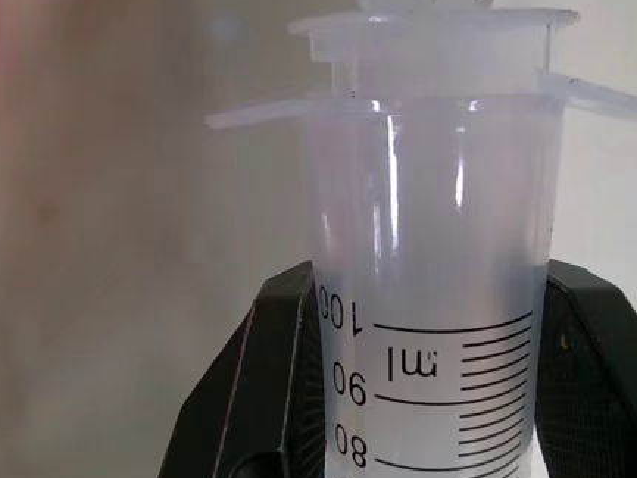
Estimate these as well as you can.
* **pixel <424, 202> distance from lens (cm):** 7
* **pixel <534, 191> distance from lens (cm):** 7
* **pixel <411, 378> z-depth (cm):** 8
